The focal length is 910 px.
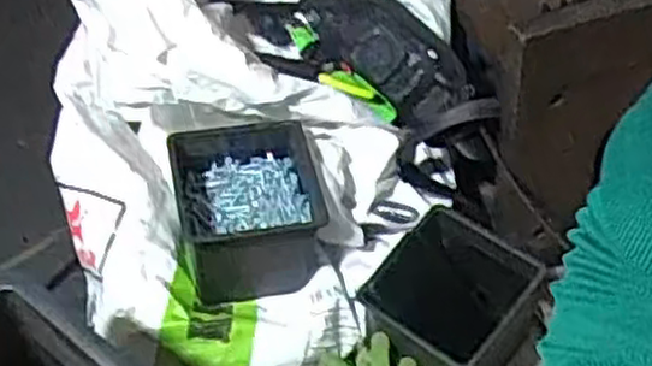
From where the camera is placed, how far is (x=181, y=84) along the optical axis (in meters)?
0.832

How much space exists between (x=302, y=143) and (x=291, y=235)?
104 mm

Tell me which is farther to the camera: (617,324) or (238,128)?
(238,128)

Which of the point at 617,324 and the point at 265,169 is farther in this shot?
the point at 265,169

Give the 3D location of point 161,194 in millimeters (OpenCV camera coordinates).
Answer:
(-166, 12, 923)

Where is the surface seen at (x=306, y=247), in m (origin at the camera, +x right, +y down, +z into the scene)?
(-0.019, 0.061, 0.860)

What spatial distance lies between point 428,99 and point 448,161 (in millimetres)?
70

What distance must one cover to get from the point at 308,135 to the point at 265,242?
12.3 centimetres

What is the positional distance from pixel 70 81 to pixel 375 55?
1.102 feet

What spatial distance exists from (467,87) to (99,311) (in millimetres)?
412

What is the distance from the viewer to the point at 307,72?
865 millimetres

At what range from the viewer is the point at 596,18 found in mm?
767

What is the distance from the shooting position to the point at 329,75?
869 millimetres

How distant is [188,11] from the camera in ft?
2.688

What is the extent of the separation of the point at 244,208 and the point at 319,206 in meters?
0.071

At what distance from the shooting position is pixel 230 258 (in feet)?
2.760

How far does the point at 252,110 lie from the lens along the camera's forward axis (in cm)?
86.1

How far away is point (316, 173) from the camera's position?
88.0 centimetres

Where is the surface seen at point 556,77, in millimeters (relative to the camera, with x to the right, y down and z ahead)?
(201, -92, 795)

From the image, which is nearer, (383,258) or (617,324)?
(617,324)

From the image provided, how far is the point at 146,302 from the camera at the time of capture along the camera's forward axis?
33.93 inches
